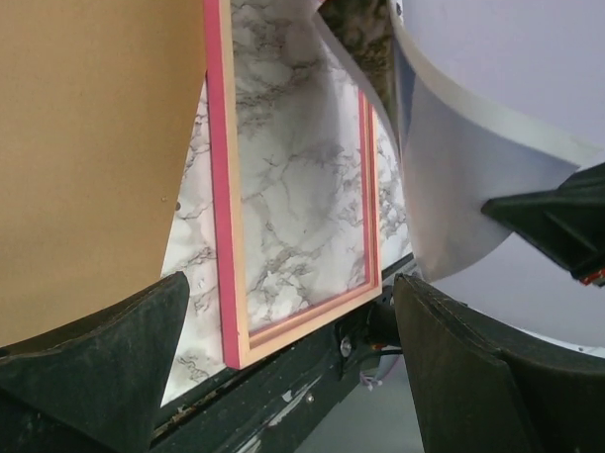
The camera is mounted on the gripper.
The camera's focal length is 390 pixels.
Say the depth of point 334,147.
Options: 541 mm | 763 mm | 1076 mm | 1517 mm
541 mm
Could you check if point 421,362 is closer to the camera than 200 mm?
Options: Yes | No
Yes
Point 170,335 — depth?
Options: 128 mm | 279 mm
128 mm
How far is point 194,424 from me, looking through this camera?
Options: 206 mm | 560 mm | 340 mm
340 mm
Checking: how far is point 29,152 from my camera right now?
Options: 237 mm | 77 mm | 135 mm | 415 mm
237 mm
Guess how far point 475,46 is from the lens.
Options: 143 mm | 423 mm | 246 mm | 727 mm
727 mm
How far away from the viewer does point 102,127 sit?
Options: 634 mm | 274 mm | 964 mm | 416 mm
274 mm
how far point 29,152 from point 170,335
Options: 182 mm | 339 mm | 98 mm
182 mm
